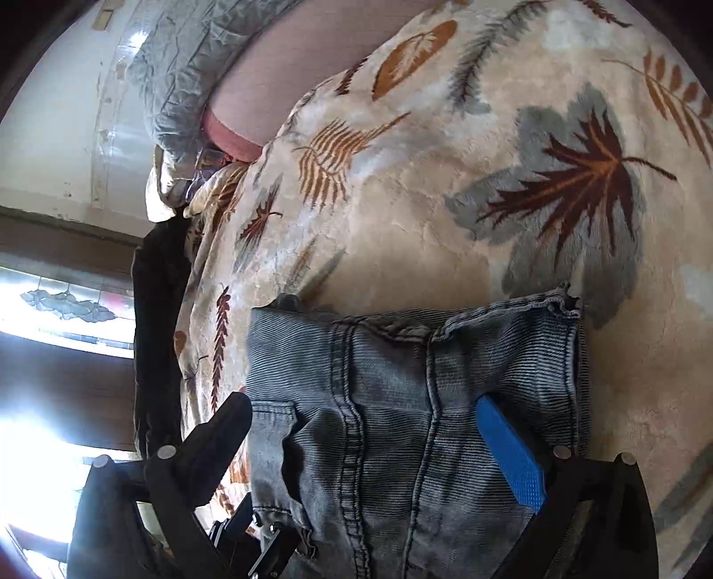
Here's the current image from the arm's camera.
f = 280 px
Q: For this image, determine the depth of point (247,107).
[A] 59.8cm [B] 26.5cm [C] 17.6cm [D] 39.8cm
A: D
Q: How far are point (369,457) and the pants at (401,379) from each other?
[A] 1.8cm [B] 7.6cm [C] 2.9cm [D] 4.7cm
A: D
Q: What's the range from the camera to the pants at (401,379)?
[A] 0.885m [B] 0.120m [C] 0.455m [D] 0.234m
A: B
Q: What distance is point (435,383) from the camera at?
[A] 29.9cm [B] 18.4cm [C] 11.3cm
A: C
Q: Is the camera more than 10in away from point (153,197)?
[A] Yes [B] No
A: A
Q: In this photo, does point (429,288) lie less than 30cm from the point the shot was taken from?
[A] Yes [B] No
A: A
